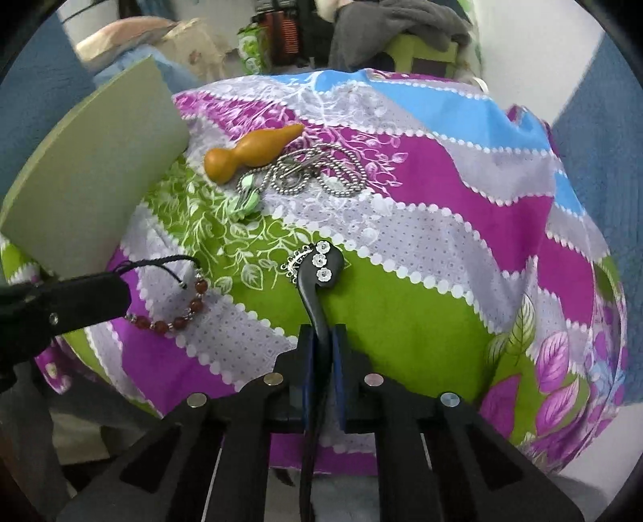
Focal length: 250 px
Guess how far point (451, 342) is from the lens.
11.3 centimeters
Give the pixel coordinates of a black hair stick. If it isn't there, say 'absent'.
(322, 277)
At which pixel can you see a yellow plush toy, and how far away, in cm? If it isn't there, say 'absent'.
absent
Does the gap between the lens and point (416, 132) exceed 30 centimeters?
Nope
